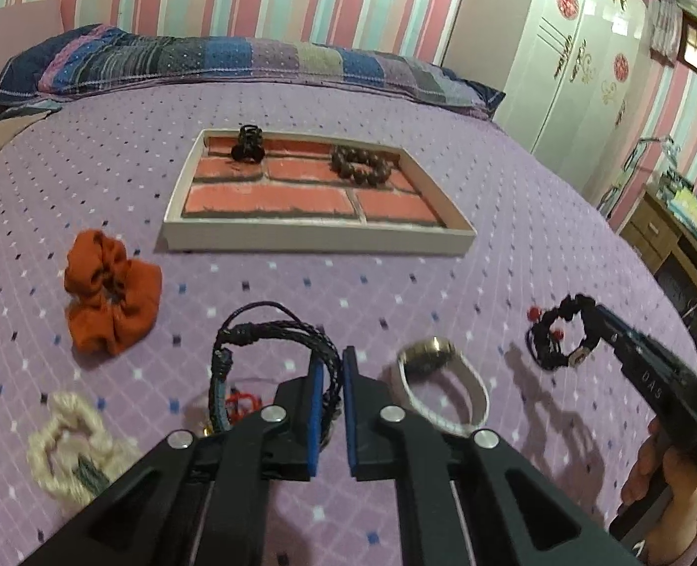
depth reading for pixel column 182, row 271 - 235 millimeters.
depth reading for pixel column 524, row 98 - 1166 millimeters.
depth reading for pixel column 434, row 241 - 324 millimeters.
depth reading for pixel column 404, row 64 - 1058 millimeters.
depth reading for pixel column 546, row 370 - 250 millimeters.
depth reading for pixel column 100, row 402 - 138 millimeters.
